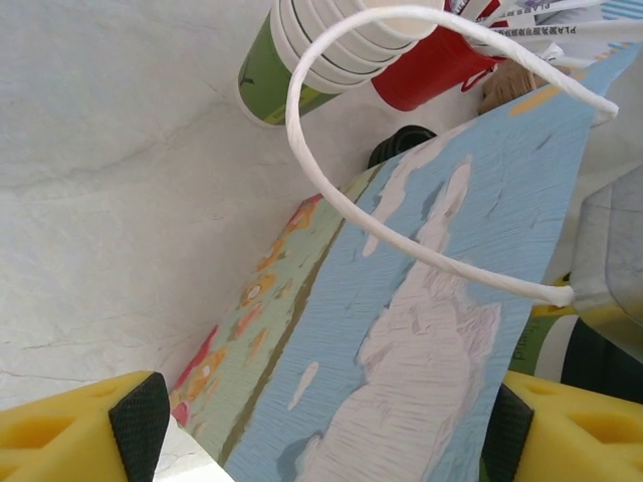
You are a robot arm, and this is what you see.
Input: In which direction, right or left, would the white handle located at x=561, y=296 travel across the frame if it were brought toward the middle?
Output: left
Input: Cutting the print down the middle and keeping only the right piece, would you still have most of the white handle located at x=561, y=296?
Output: yes
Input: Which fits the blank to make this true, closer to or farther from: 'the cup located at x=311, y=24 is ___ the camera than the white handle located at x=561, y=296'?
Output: farther from
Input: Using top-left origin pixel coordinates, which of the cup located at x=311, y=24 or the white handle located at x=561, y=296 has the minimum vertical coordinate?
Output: the cup
